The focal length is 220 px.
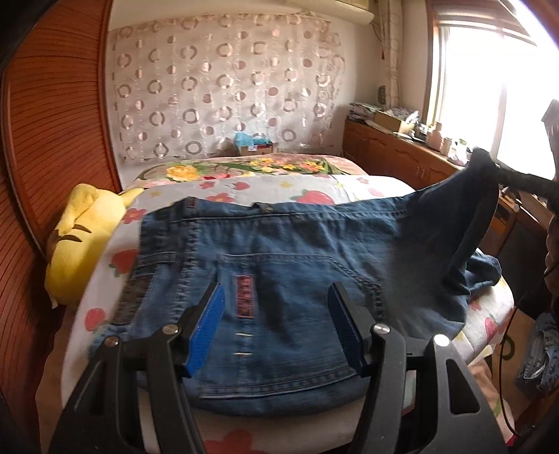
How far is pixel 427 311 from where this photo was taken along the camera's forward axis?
179 mm

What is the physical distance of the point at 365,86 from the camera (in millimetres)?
1826

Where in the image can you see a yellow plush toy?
(84,241)

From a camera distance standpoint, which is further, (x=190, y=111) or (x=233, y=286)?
(x=190, y=111)

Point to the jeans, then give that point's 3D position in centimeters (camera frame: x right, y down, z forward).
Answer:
(265, 251), at (-1.2, 2.2, 24.3)

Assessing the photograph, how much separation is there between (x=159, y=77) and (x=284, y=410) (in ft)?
7.108

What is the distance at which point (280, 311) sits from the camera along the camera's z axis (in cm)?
18.3

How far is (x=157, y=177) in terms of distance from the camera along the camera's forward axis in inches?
42.11

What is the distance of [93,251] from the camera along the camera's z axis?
37.2 cm

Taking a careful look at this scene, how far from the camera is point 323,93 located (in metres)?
1.767

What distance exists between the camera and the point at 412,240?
0.273 meters

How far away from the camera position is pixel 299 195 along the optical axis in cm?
40.5

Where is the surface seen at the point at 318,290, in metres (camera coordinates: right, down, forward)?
(0.041, 0.057, 0.202)

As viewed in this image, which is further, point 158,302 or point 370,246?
point 370,246

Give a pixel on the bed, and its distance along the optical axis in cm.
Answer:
(349, 188), 44.7 cm

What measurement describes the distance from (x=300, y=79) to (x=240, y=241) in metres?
2.035

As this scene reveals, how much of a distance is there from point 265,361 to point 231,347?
0.097ft

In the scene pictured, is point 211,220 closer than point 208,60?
Yes

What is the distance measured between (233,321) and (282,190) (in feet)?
0.981

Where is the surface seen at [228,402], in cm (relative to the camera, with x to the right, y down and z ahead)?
(-3.4, 11.8, 11.2)
